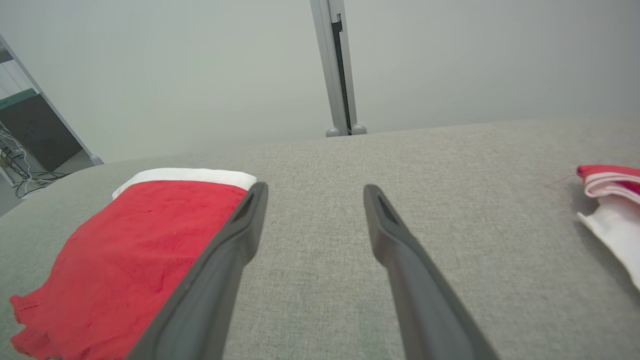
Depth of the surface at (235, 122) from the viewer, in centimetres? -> 71.6 cm
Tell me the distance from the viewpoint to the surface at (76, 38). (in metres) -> 0.634 m
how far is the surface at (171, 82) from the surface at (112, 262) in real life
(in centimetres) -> 65.2 cm
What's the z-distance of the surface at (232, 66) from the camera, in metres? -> 0.617 m
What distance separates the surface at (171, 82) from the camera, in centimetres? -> 67.1 cm
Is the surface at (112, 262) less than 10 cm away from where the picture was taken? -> no
